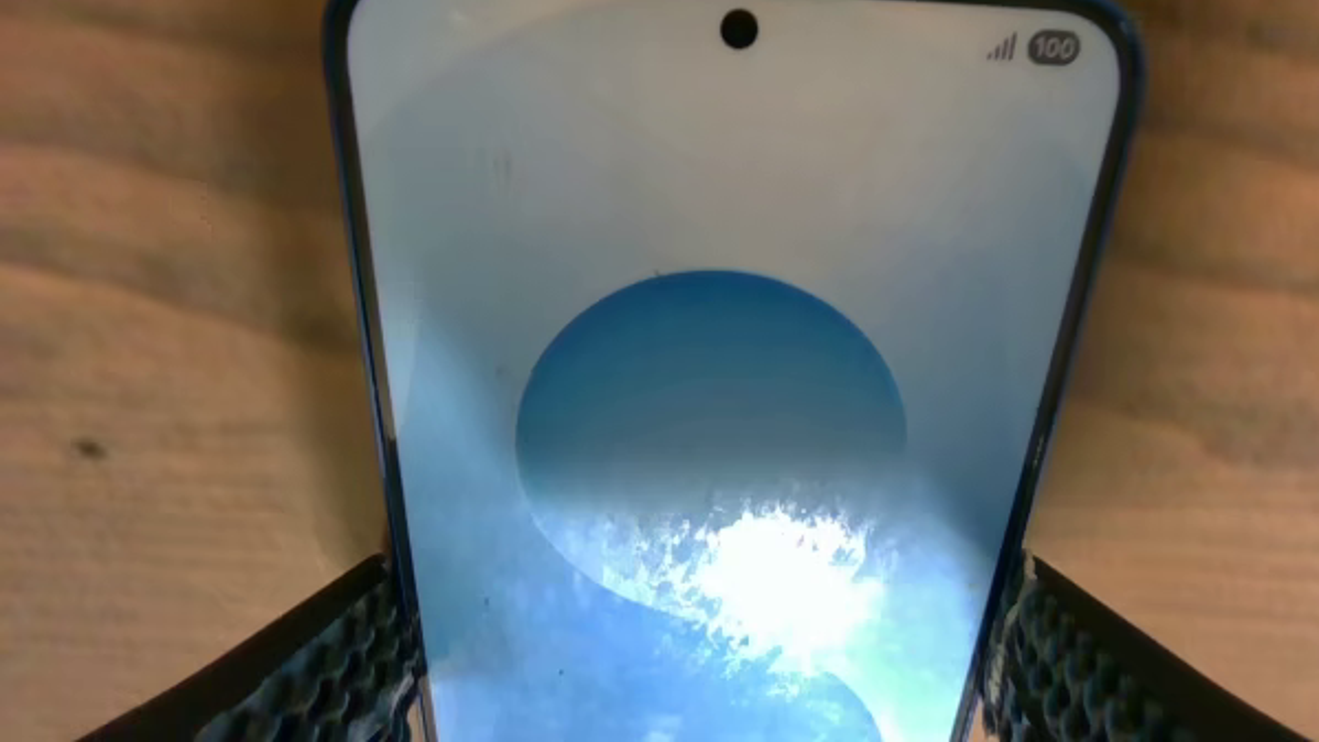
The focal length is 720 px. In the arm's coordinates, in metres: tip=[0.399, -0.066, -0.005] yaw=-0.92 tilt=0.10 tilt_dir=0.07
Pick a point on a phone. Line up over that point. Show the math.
Phone: at (732, 181)
Where the gripper would land: (703, 599)
Offset right in the image ≈ 0.002 m
Offset up in the image ≈ 0.057 m
Image right, in the arm's axes = (cos(yaw), sin(yaw)) = (cos(-0.92), sin(-0.92)) = (0.606, -0.796)
Image up, in the arm's axes = (-sin(yaw), cos(yaw)) = (0.796, 0.606)
Move = offset right × image right + offset up × image up = 0.002 × (0.606, -0.796) + 0.057 × (0.796, 0.606) = (0.047, 0.033) m
New position = tip + move = (0.399, -0.066) + (0.047, 0.033) = (0.446, -0.033) m
Distance to move = √(0.047² + 0.033²) = 0.057 m
Lined up already (within 0.02 m)? 0.057 ≥ 0.02, so no
